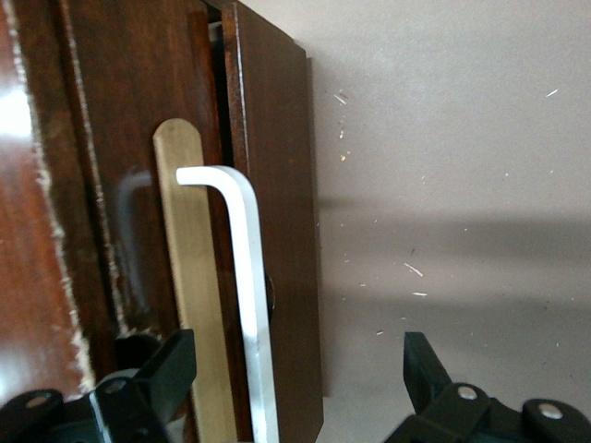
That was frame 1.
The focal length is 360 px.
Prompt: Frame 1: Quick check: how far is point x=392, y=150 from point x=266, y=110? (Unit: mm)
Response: 105

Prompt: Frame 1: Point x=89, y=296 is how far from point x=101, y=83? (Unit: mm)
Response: 74

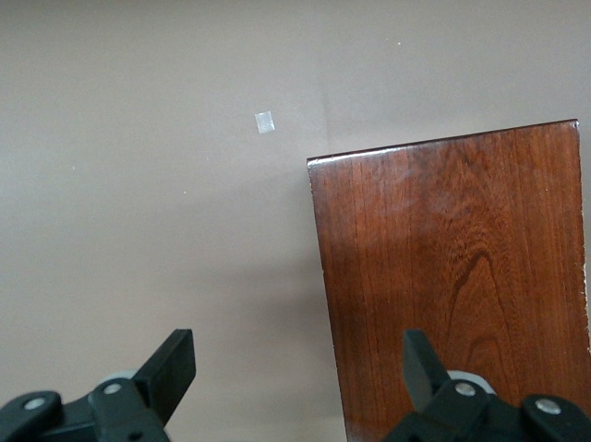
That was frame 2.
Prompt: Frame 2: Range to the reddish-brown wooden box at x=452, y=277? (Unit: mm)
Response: 351

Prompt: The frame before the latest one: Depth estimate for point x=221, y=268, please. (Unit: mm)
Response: 186

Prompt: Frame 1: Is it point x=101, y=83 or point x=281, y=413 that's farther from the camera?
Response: point x=281, y=413

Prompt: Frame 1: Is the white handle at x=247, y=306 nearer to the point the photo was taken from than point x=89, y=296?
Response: No.

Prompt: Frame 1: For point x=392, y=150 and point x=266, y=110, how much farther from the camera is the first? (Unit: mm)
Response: 55

